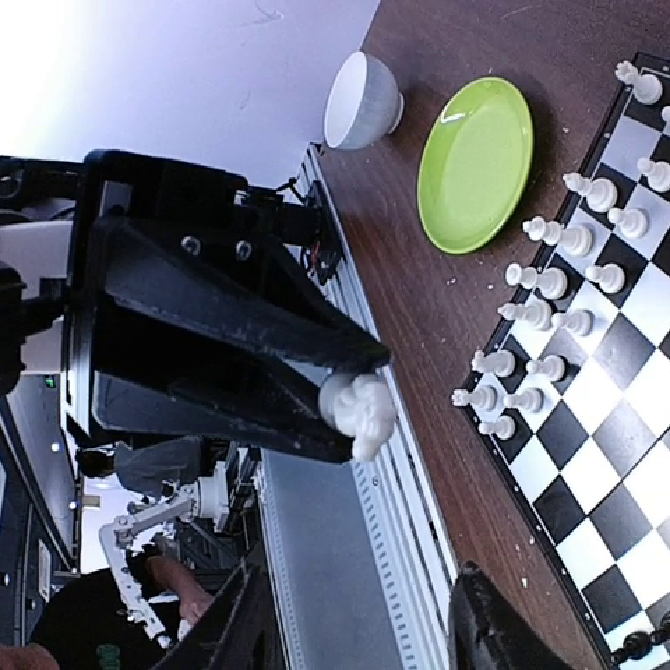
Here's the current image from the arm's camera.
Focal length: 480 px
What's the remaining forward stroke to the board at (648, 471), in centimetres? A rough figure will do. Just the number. 9
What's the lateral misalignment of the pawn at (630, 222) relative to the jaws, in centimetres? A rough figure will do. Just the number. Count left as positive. -14
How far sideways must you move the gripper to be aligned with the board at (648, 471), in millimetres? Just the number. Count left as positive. -146
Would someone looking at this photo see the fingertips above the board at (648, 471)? no
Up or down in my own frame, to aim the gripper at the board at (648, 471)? down
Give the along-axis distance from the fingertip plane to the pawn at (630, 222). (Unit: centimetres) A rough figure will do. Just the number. 15
